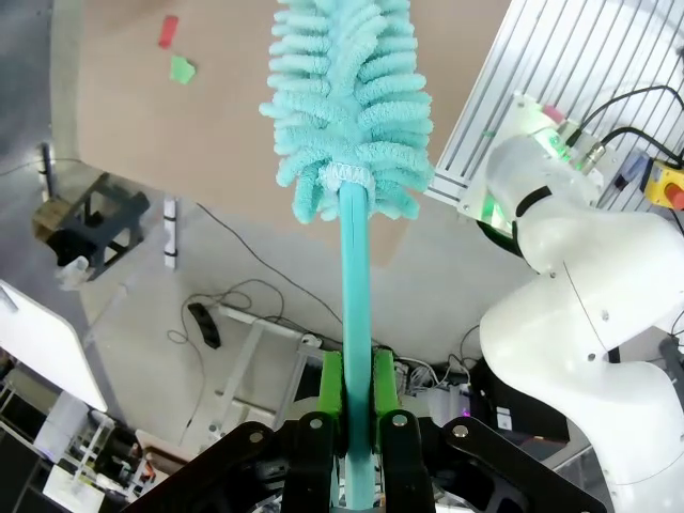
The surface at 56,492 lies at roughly 3103 mm from the camera.
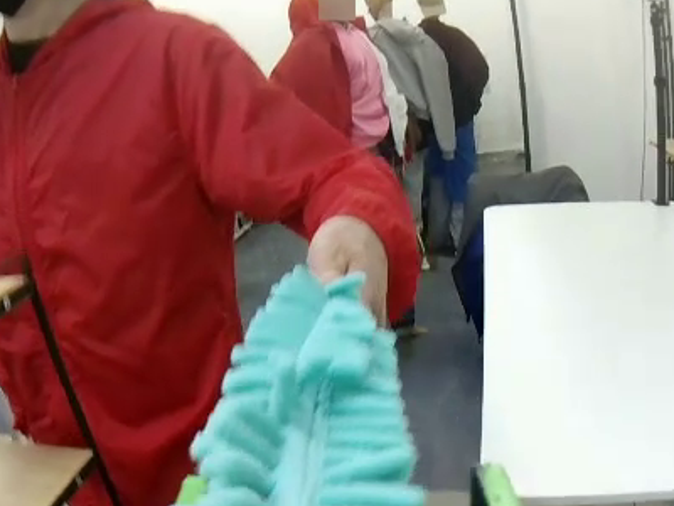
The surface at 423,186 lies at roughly 3348 mm from the camera.
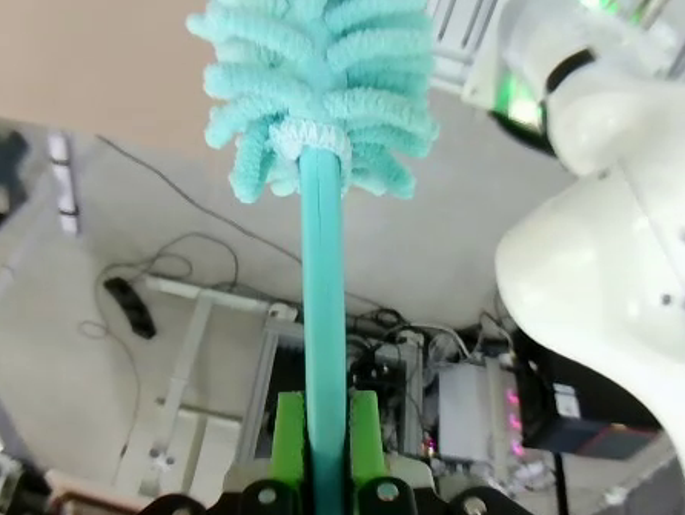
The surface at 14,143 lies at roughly 1655 mm from the camera.
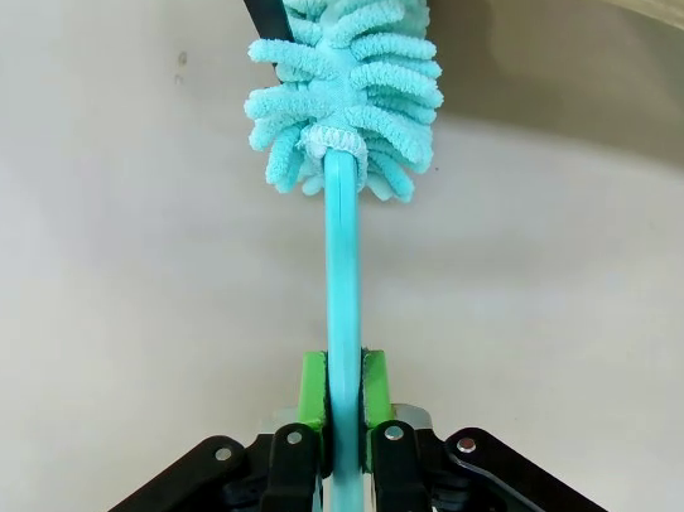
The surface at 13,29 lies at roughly 250 mm from the camera.
